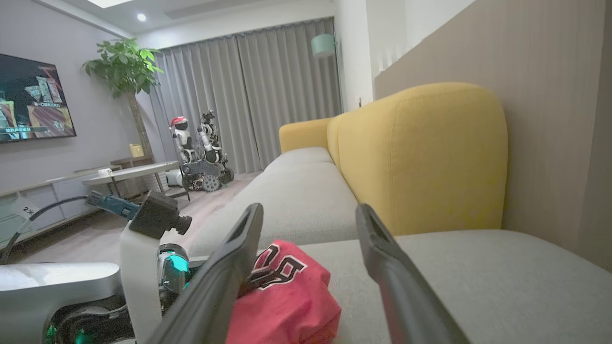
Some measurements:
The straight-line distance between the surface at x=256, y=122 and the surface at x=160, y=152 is 1.61 m.
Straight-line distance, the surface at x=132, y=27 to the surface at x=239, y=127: 2.02 m.
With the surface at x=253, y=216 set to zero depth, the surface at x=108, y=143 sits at 2.73 m.
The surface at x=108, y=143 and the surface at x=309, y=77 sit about 2.80 m from each other.
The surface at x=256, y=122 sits 3.73 m from the camera.
